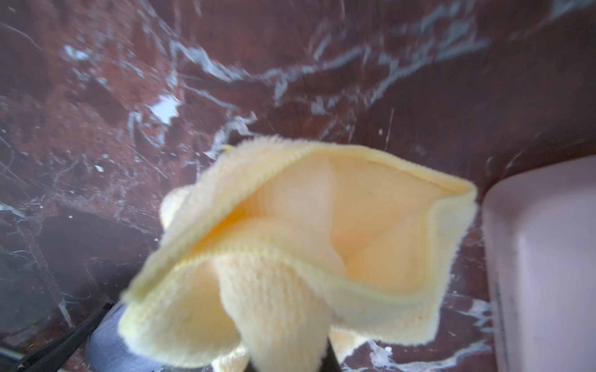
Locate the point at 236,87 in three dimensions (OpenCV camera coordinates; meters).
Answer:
(-0.033, -0.054, 0.122)

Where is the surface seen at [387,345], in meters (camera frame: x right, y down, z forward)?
(0.074, 0.115, 0.161)

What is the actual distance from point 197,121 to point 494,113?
163 millimetres

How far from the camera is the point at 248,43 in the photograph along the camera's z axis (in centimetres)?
11.4

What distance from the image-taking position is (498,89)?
0.325 feet

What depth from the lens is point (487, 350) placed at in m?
0.146

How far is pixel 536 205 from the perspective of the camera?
0.086 metres

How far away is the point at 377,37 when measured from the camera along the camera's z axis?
0.102 metres

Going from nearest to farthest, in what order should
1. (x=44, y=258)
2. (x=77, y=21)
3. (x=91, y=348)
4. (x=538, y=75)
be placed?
(x=538, y=75) → (x=77, y=21) → (x=91, y=348) → (x=44, y=258)

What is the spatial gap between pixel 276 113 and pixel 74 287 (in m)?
0.277

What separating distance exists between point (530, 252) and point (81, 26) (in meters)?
0.266

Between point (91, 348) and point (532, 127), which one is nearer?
point (532, 127)

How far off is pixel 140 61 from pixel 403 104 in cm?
15.5

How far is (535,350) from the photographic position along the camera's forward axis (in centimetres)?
10.6

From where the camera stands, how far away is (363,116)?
0.114 metres

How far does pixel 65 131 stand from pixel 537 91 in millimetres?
290

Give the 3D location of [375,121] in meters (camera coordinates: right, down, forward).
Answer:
(0.045, -0.033, 0.114)

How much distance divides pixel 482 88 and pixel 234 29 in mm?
128

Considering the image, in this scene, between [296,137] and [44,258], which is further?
[44,258]

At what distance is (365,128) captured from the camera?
11.6cm

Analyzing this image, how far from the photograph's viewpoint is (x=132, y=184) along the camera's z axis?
6.31 inches

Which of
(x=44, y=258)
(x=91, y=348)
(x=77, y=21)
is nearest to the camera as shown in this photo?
(x=77, y=21)
